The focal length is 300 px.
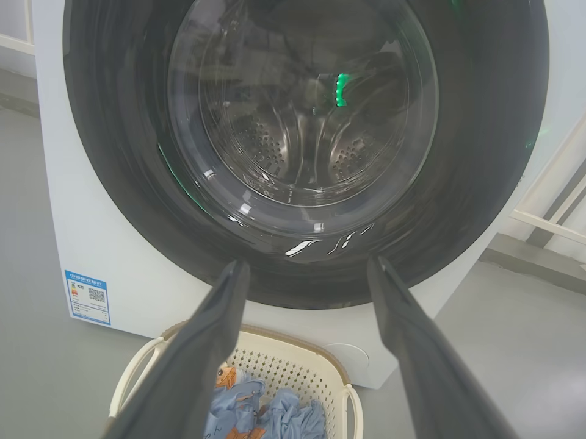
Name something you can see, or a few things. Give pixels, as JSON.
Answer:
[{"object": "glass", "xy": [301, 121]}]

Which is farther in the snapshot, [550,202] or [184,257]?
[550,202]

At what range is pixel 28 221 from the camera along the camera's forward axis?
0.770m

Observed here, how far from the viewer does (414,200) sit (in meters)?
0.352

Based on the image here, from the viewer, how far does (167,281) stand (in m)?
0.484

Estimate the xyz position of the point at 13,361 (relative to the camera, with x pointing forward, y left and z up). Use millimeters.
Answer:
(488, 450, -229)

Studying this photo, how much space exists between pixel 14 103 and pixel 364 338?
151.7cm

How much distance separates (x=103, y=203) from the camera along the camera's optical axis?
42.7cm

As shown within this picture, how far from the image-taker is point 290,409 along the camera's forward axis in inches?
16.63

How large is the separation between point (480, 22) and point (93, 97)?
392mm

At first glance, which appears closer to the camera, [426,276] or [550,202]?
[426,276]

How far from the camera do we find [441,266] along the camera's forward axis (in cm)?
35.8

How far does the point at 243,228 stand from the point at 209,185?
7.3 cm

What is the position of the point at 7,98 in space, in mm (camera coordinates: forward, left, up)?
(1191, 1078, 460)

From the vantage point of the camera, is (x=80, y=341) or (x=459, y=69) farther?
(x=80, y=341)

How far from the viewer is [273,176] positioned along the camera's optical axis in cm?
42.9

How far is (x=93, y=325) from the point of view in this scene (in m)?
0.574

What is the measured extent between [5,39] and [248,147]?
1.411 meters
